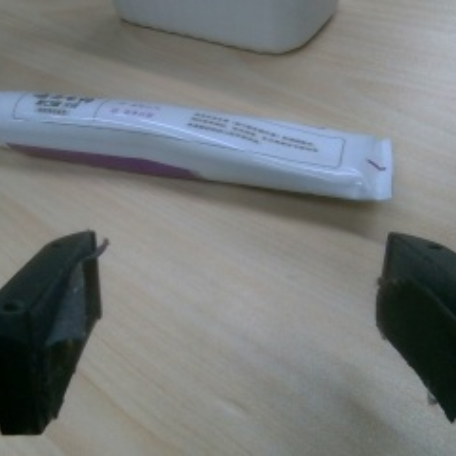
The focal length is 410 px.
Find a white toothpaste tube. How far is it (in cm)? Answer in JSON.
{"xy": [137, 137], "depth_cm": 17.5}
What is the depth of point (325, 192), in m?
0.156
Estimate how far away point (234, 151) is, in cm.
16.2
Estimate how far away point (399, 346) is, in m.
0.090
